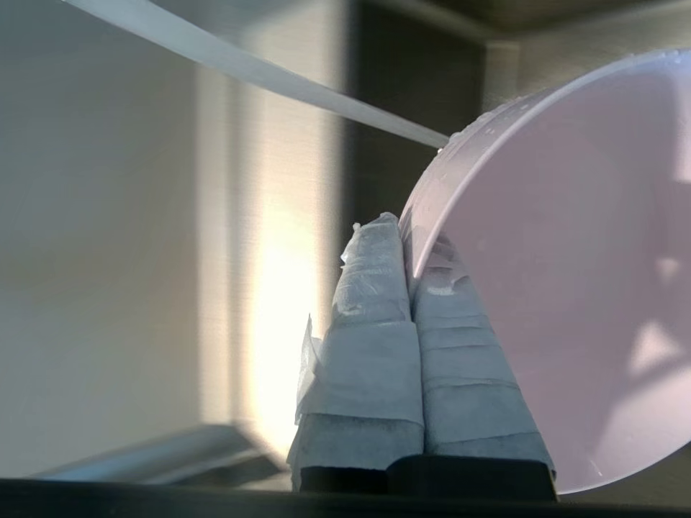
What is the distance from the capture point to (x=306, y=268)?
1.513ft

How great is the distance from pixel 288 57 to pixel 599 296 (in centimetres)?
37.9

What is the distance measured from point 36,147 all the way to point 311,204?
0.260m

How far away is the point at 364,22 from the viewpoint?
1.373 ft

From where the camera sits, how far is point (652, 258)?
0.605 feet

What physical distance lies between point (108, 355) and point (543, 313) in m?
0.459

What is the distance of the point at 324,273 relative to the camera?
1.437 feet

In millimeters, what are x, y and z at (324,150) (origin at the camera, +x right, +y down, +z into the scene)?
(-19, -99, 425)

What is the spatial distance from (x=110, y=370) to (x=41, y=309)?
95 mm

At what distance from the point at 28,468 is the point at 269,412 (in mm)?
241

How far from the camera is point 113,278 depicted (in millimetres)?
492

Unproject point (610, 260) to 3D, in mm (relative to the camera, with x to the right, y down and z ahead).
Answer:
(110, 0, 189)

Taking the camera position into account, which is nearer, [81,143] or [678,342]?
[678,342]

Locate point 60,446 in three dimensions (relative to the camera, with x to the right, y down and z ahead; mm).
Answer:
(-292, 192, 477)

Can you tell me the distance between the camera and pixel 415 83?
458 mm

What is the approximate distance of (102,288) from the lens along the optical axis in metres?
0.486

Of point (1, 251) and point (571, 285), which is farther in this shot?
point (1, 251)

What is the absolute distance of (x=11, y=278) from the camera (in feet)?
1.430

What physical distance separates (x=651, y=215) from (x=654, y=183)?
0.53 inches

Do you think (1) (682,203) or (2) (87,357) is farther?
(2) (87,357)

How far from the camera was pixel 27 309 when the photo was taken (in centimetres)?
44.7
